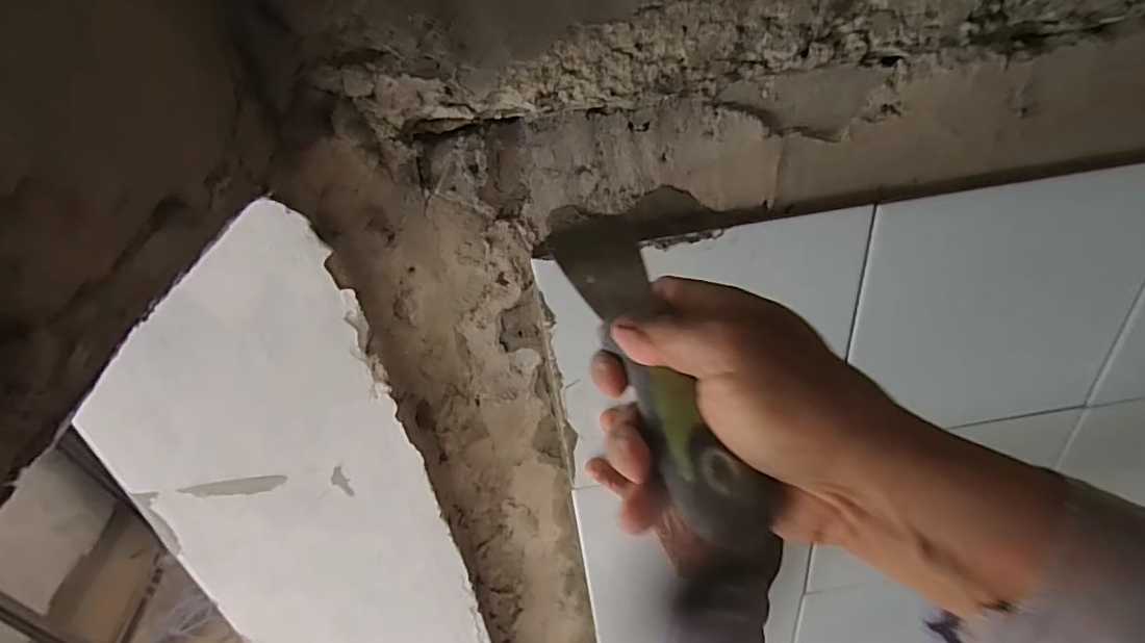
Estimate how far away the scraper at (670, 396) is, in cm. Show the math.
Edges: (570, 225), (752, 546)
True span: about 15.5 cm
Apparent span = sqrt((752 - 570)^2 + (546 - 225)^2) = 369 px
Focal length: about 590 px
Depth = focal length * true span / apparent span = 590 * 15.5 / 369 = 24.8 cm
